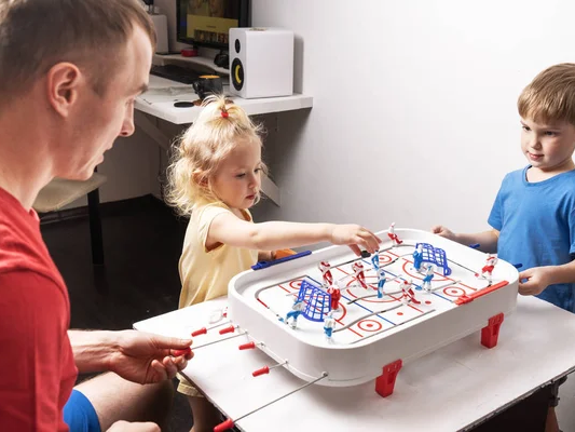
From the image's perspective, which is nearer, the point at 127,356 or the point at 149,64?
the point at 149,64

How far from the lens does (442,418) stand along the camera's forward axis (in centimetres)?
94

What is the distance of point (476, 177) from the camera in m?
1.94

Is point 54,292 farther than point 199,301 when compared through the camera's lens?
No

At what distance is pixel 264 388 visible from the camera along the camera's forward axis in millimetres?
1002

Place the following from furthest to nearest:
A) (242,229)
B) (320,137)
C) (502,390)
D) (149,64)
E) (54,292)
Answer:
(320,137)
(242,229)
(502,390)
(149,64)
(54,292)

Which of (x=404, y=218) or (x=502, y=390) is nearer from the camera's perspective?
(x=502, y=390)

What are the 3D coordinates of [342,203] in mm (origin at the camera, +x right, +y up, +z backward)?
(225, 51, -2575)

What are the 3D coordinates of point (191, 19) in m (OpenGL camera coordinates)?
(-0.47, 0.96, -3.10)

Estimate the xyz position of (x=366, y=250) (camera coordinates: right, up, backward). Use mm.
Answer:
(153, -66, -1223)

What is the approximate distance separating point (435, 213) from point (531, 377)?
1.12m

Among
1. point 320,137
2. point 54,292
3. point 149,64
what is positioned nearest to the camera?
point 54,292

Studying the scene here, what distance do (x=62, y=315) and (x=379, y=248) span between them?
30.6 inches

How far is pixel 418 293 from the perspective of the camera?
3.74ft

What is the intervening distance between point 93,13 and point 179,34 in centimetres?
262

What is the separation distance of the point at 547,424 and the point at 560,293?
1.13 ft

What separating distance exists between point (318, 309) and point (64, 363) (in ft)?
1.43

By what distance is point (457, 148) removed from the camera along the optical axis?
78.4 inches

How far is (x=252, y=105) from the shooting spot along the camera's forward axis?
2.48 meters

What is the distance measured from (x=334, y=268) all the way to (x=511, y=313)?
35cm

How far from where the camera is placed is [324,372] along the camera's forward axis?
3.10 ft

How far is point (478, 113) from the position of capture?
6.22ft

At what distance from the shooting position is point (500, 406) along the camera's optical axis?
97 cm
